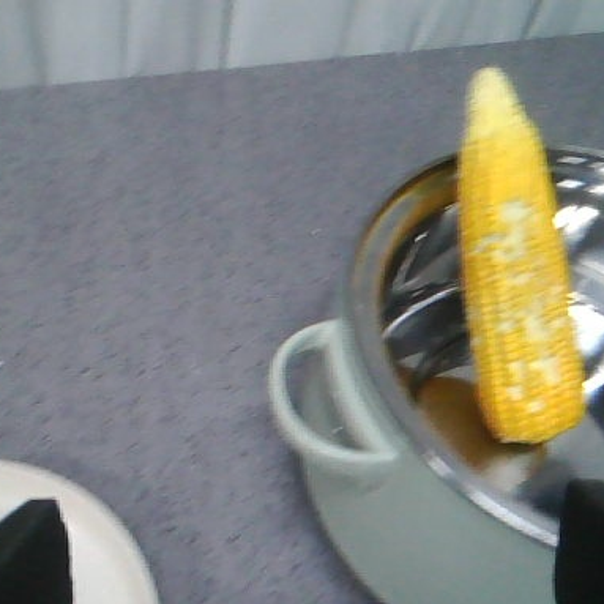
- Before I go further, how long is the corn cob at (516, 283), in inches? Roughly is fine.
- 7 in
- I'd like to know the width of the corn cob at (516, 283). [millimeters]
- 48 mm
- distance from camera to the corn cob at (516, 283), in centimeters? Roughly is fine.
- 37 cm
